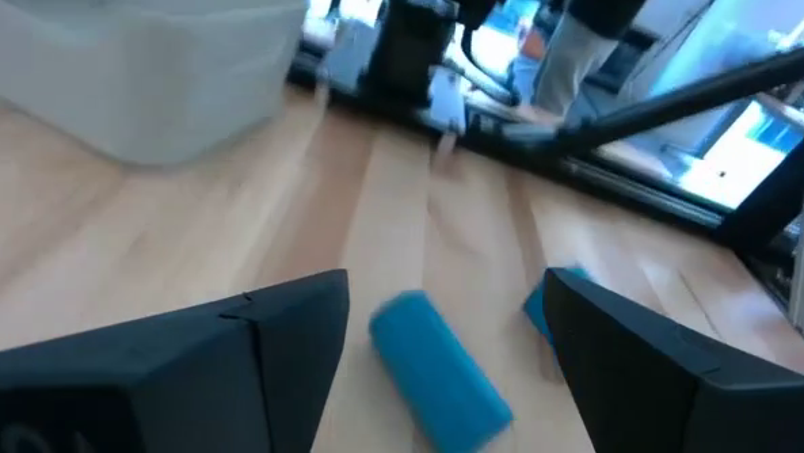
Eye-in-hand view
- In the tool frame, what's the up-or-down component of the offset to the cylinder at column 434, row 370 from the tool axis?
- Down: 57 millimetres.
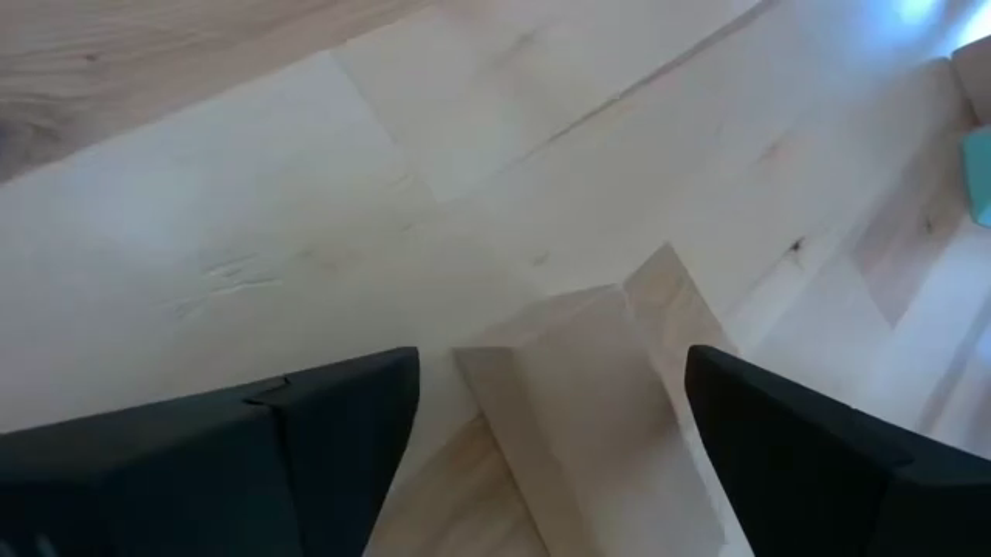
- In the tool frame, what's the up-or-down component of the offset to the plain tan wooden block at column 596, row 418 from the tool axis?
- Down: 5 millimetres.
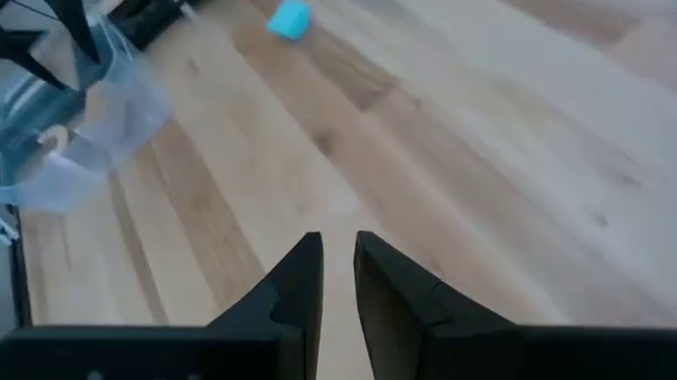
- In the tool frame, what's the up-or-down component of the offset to the cyan block at column 289, row 18 from the tool axis?
- Up: 75 millimetres.
